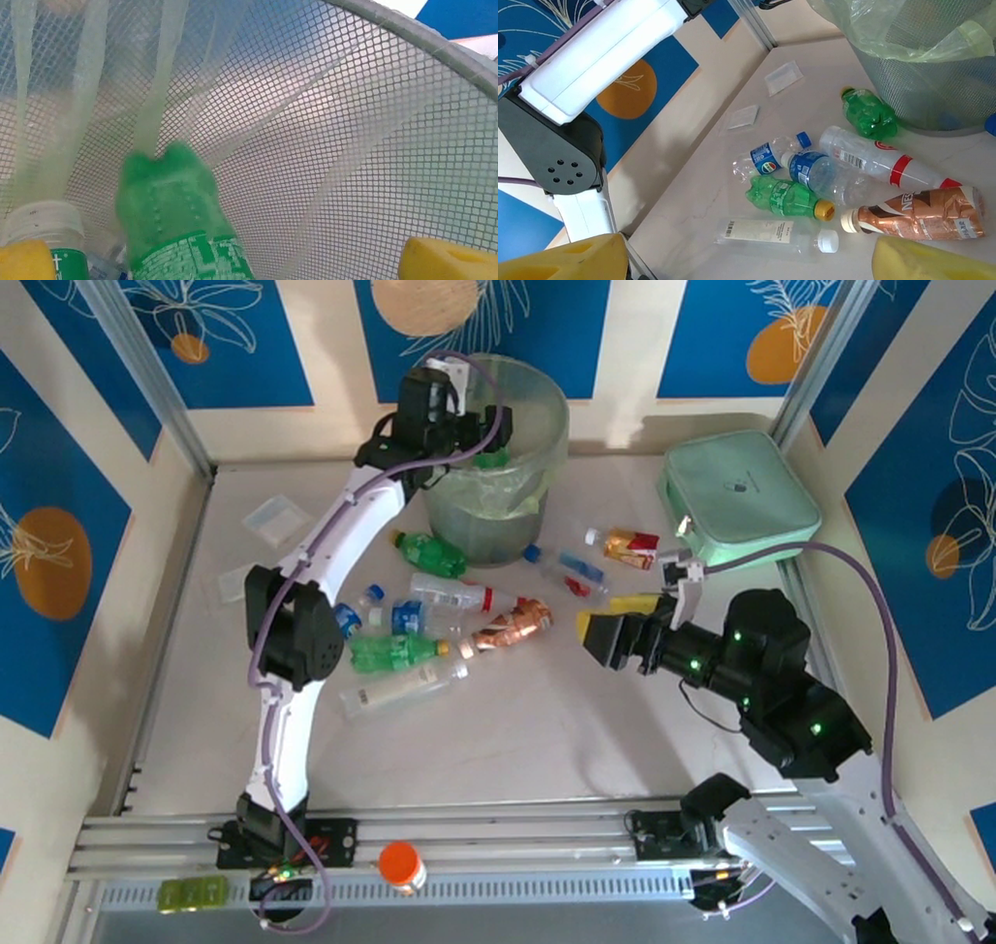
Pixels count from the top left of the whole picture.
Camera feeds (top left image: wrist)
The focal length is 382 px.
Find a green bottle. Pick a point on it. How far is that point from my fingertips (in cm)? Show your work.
Where the fingertips would meet: pixel (225, 259), depth ≈ 9.4 cm
Green bottle: pixel (185, 264), depth ≈ 17.2 cm
Ahead = object depth - fingertip depth = 17.2 - 9.4 = 7.8 cm
Right of the fingertips ≈ -1.7 cm
Down from the fingertips ≈ 3.1 cm
Distance = sqrt(ahead^2 + right^2 + down^2) = sqrt(7.8^2 + (-1.7)^2 + 3.1^2) = 8.6 cm
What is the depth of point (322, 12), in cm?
16.8
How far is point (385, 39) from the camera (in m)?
0.164
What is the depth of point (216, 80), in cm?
20.1
